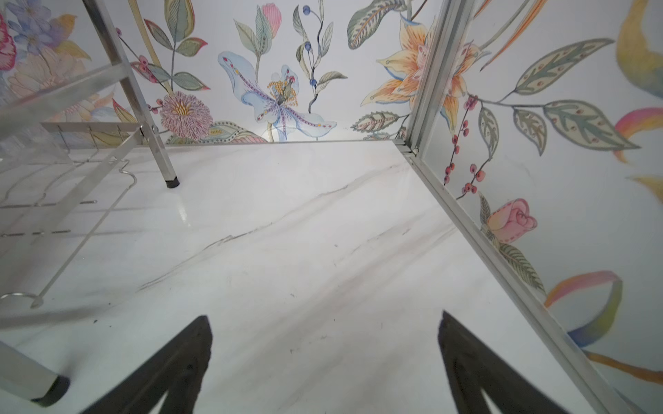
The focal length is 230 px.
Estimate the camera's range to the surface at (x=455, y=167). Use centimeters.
41.8 cm

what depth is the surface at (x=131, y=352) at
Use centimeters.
18.4 cm

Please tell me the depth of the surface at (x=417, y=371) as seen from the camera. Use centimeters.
18.4 cm

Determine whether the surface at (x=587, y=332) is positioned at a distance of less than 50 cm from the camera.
yes

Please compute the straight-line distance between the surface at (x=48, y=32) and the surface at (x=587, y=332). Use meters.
0.791 m

